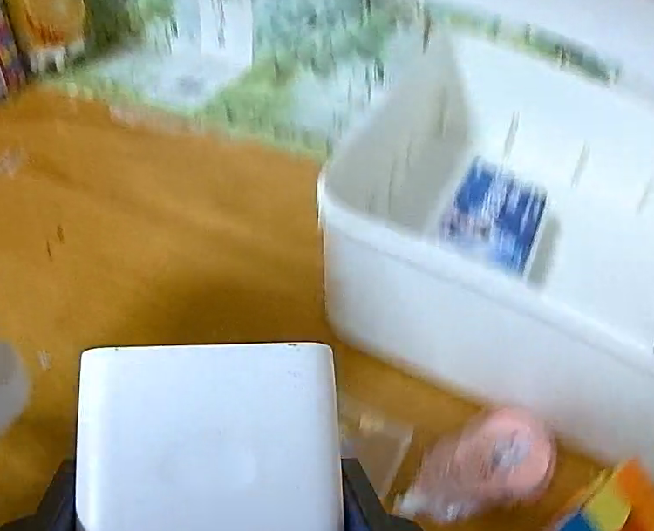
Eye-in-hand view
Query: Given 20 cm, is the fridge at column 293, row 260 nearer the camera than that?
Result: The camera can't see the fridge from here.
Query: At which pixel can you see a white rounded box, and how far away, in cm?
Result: column 204, row 474, 9 cm
